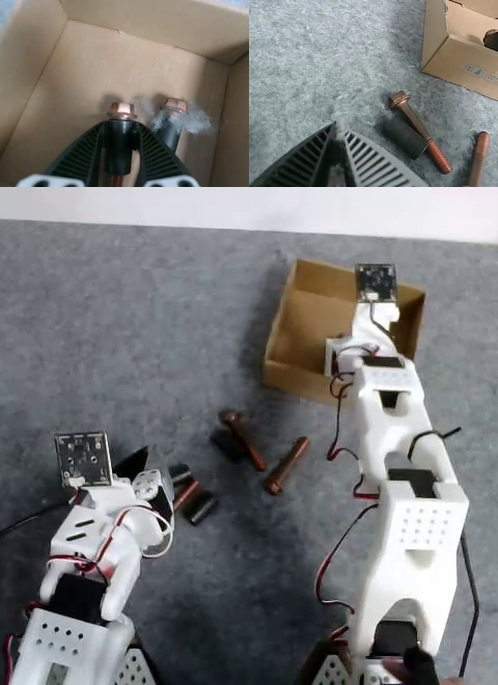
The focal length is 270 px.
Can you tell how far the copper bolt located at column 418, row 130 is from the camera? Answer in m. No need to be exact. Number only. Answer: 0.22
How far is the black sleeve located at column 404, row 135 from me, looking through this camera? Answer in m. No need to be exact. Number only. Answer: 0.21
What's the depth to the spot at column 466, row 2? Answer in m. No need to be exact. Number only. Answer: 0.37
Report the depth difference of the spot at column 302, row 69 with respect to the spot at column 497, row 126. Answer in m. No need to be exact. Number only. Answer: -0.04
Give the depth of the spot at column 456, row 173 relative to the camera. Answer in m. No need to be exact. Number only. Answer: 0.22
